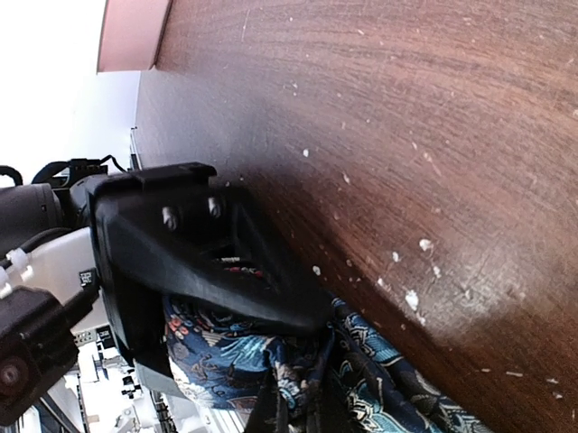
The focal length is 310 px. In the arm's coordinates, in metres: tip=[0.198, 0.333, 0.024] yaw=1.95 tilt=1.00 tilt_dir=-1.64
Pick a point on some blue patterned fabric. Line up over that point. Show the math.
Blue patterned fabric: at (221, 361)
Where the gripper would land: (335, 363)
Gap right in the image ≈ -0.015 m
Gap up in the image ≈ 0.005 m
Image right, in the arm's axes = (cos(yaw), sin(yaw)) = (cos(1.95), sin(1.95)) = (-0.370, 0.929)
Image up, in the arm's axes = (-sin(yaw), cos(yaw)) = (-0.929, -0.370)
Move = gap right · image right + gap up · image up = -0.015 · (-0.370, 0.929) + 0.005 · (-0.929, -0.370) = (0.001, -0.016) m
Goal = tip + move = (0.198, 0.333) + (0.001, -0.016) = (0.199, 0.317) m
Length of the move = √(0.001² + (-0.016)²) = 0.016 m
Lined up to begin with (within 0.02 m)? 0.016 < 0.02, so yes
